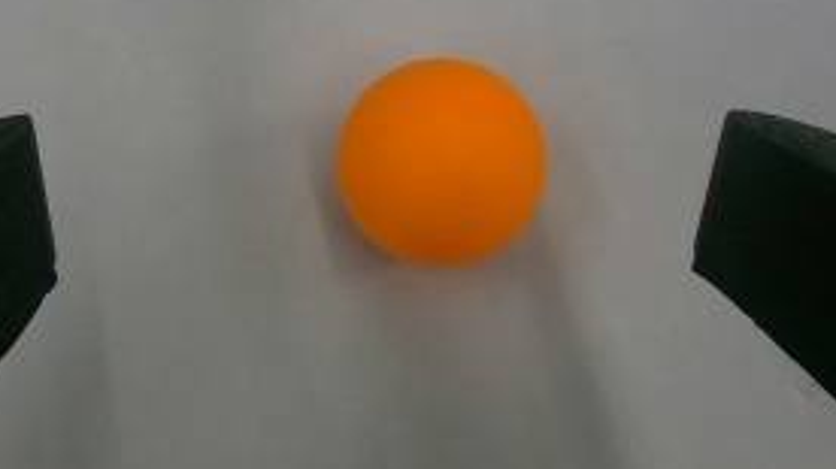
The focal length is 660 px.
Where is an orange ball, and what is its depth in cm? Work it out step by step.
Pixel: (440, 155)
Edge pixels: (368, 235), (514, 89)
Size in pixels = sqrt((514 - 368)**2 + (235 - 89)**2) = 206 px
Actual size ~ 3.9 cm
Distance from the camera = focal length * actual size / size in pixels = 660 * 3.9 / 206 = 12.5 cm
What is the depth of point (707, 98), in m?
0.152
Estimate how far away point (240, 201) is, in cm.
15.1
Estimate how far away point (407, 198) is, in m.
0.119
